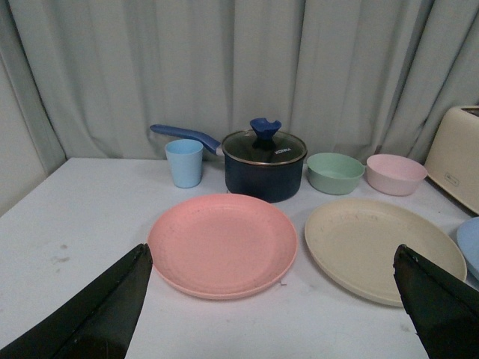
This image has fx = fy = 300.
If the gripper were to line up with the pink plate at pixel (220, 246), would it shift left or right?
left
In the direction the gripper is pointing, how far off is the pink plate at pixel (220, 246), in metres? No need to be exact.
0.28
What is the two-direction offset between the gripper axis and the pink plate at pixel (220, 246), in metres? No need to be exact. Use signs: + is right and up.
(-0.04, -0.25)
